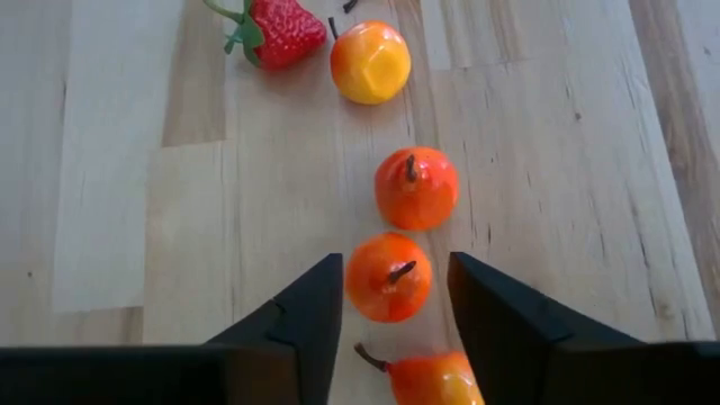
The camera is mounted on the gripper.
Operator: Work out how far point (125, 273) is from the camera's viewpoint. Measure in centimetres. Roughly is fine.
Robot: ~16 centimetres
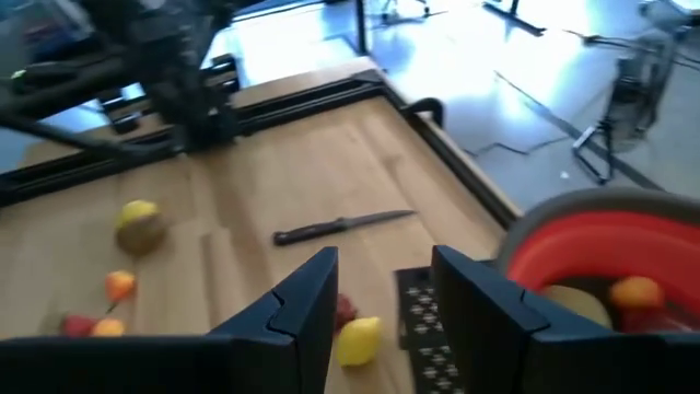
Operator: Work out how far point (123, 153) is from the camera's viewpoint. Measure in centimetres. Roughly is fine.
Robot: ~63 centimetres
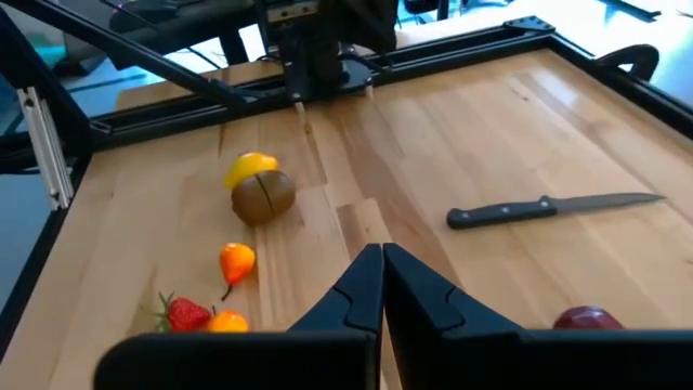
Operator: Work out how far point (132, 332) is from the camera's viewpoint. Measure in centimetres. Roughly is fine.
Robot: ~31 centimetres
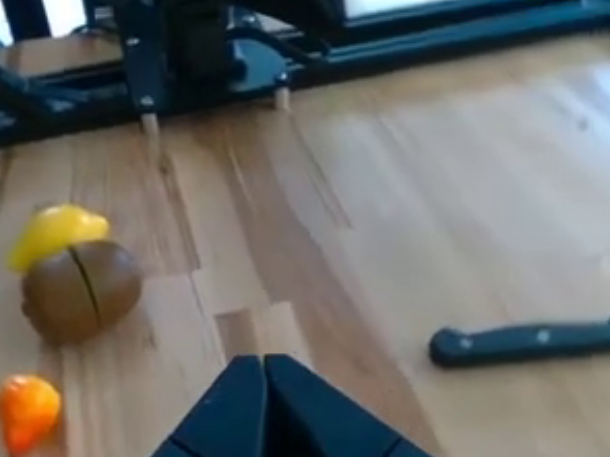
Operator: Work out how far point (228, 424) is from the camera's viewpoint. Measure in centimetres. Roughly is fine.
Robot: ~8 centimetres
